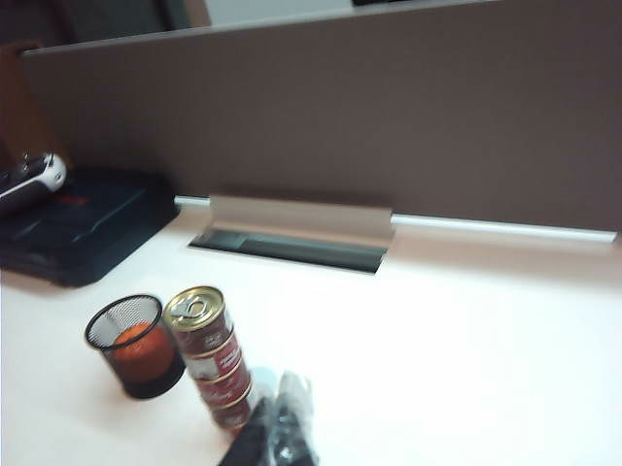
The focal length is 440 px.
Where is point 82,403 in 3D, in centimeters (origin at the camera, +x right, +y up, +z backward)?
(-29.7, -21.8, -56.2)

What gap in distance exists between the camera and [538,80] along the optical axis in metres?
0.539

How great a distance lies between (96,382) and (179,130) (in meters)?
0.470

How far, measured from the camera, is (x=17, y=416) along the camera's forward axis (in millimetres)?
562

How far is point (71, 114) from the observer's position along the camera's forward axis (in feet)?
3.119

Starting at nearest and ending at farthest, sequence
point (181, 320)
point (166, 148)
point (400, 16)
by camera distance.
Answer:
1. point (181, 320)
2. point (400, 16)
3. point (166, 148)

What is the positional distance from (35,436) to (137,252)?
1.239 ft

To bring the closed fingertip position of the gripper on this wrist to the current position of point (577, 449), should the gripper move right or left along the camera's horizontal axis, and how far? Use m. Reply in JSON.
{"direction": "right", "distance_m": 0.251}

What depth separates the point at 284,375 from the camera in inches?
21.21

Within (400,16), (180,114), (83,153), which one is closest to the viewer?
(400,16)

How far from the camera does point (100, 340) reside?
0.536 metres

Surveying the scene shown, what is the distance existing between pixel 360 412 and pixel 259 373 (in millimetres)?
139

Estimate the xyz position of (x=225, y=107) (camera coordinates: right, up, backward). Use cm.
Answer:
(-15.6, 21.5, -76.4)

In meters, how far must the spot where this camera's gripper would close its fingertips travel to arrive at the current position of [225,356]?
0.332

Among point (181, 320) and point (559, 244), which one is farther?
point (559, 244)

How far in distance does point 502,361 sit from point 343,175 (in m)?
0.382

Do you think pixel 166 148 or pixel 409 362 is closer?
pixel 409 362

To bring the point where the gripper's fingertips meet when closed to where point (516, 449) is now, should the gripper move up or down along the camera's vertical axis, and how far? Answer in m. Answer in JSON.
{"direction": "down", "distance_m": 0.169}

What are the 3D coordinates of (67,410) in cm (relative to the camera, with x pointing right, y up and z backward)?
(-31.3, -22.5, -55.7)

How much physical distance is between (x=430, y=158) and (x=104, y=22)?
2.252 meters

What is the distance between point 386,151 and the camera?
0.687m

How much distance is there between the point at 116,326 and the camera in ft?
1.832

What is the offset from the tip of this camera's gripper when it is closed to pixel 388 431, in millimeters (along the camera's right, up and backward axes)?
(83, -170, -363)

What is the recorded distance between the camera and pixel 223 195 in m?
0.881

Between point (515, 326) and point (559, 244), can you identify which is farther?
point (559, 244)

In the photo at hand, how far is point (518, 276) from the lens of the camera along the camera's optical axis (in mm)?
613

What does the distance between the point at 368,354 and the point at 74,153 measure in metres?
0.864
